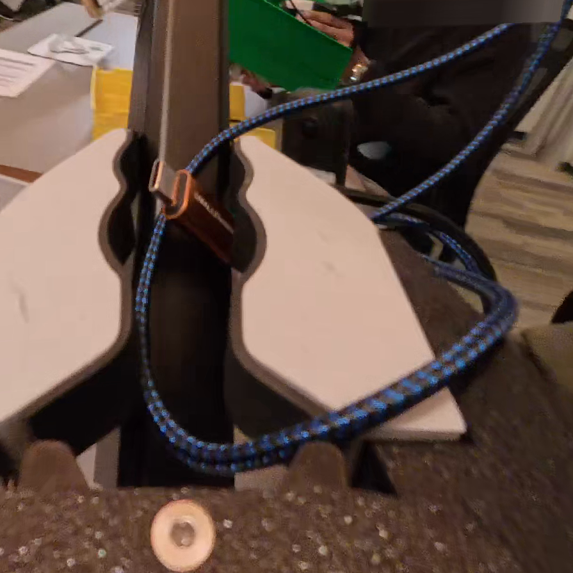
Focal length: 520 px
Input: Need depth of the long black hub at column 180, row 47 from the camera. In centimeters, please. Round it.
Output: approx. 13 cm
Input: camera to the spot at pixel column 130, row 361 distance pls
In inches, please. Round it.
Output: approx. 3 in
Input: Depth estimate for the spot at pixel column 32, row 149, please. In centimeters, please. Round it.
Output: approx. 72 cm
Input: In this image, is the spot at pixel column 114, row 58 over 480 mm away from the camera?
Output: yep
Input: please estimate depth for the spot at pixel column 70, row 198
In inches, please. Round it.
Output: approx. 4 in
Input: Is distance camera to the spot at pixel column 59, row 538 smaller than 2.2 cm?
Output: nope
